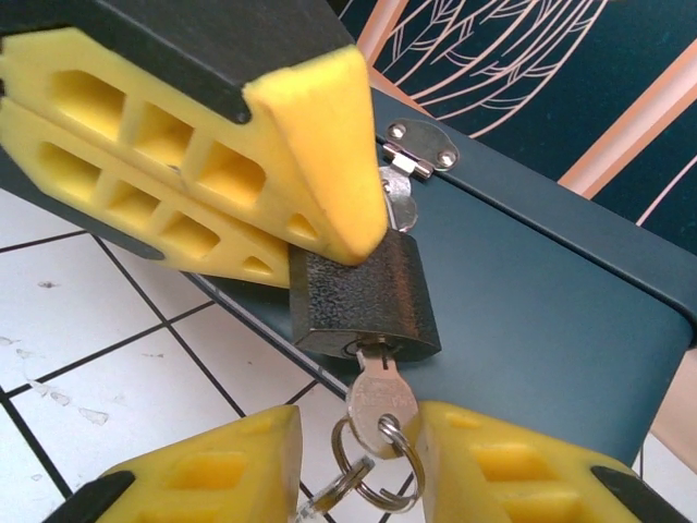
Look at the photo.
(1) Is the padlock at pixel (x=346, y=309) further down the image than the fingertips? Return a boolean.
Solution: False.
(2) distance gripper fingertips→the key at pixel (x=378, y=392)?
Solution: 1.5 centimetres away.
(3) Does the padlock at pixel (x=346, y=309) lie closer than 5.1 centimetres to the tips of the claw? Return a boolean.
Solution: true
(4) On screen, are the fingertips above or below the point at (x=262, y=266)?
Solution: In the picture, the fingertips are below the point at (x=262, y=266).
